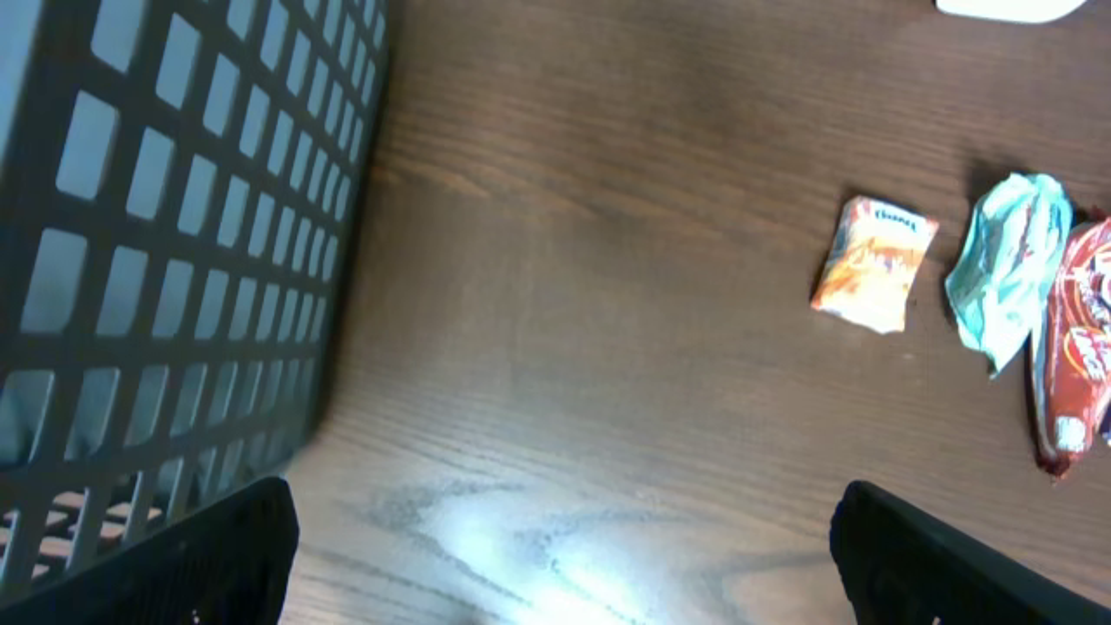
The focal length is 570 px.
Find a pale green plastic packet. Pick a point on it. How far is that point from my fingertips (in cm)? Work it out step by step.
Where the fingertips would meet: pixel (553, 513), depth ≈ 9.5 cm
Pale green plastic packet: pixel (1000, 278), depth ≈ 32.8 cm
Ahead = object depth - fingertip depth = 32.8 - 9.5 = 23.3 cm
Right of the fingertips ≈ 26.0 cm
Down from the fingertips ≈ -5.4 cm
Total distance = sqrt(ahead^2 + right^2 + down^2) = sqrt(23.3^2 + 26.0^2 + (-5.4)^2) = 35.3 cm
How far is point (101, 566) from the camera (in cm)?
6.5
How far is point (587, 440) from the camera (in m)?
0.369
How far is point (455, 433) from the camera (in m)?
0.372
